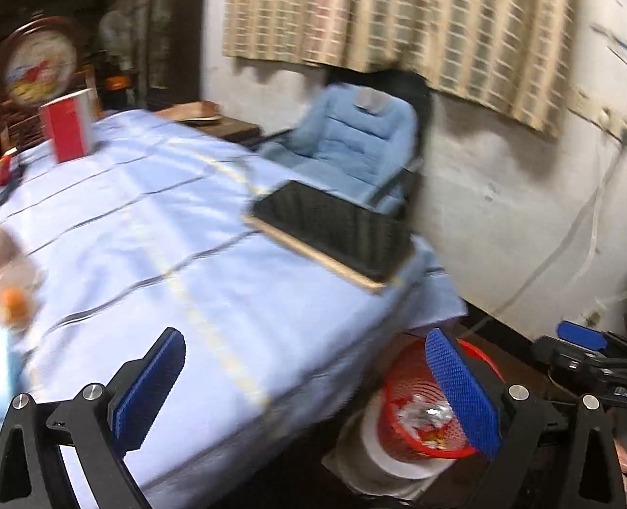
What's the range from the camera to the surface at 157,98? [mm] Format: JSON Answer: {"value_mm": 1633}
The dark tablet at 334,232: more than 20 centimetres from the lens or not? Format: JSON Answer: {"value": true}
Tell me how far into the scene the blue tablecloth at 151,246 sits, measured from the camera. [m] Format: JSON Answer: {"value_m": 0.276}
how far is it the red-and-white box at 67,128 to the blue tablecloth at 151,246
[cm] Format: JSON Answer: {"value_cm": 44.3}
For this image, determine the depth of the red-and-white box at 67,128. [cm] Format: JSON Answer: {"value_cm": 41.2}
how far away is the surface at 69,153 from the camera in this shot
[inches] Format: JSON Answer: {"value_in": 17.6}
